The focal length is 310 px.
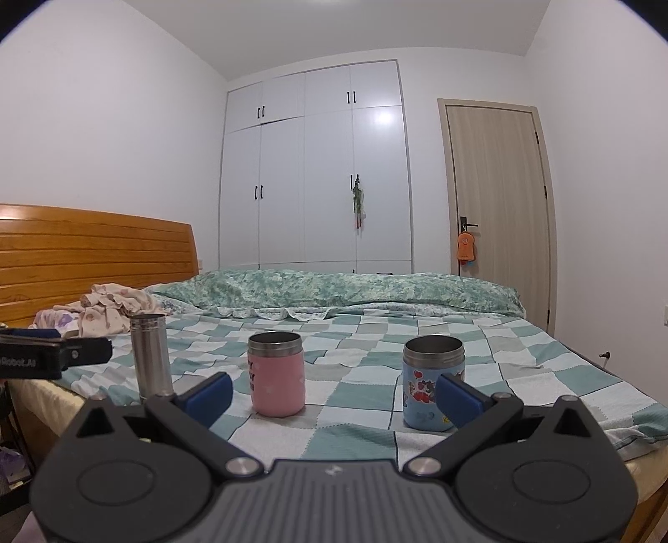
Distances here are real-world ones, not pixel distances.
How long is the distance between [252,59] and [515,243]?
116.04 inches

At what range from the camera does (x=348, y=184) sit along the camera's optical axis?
2.438 meters

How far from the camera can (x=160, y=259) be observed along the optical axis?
6.274ft

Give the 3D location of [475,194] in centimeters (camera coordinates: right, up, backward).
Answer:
(109.0, 83.7, -220.7)

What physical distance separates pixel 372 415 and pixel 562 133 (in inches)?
101.31

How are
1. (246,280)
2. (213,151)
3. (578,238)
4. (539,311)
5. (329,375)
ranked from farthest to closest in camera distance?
(213,151), (539,311), (578,238), (246,280), (329,375)

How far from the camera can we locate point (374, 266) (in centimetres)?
245.3

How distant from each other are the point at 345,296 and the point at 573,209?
193.5 centimetres

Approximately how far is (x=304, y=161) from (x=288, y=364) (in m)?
2.466

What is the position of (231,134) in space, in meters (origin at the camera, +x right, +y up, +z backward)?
(-1.072, 1.636, -2.639)

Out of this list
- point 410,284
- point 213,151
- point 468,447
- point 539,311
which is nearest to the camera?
point 468,447

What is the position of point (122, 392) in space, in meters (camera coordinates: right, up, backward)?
(-0.380, -0.164, -0.429)

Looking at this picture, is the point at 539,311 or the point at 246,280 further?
the point at 539,311

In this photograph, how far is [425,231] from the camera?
91.99 inches

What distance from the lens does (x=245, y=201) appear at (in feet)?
8.761

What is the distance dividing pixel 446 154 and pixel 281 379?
7.945 feet

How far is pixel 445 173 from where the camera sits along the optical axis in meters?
2.248

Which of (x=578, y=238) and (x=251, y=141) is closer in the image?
(x=578, y=238)

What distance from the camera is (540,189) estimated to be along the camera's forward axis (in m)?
2.063

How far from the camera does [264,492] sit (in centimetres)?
4.9

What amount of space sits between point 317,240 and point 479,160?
59.89 inches

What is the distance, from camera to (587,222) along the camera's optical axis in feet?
5.215

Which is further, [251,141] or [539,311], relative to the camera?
[251,141]
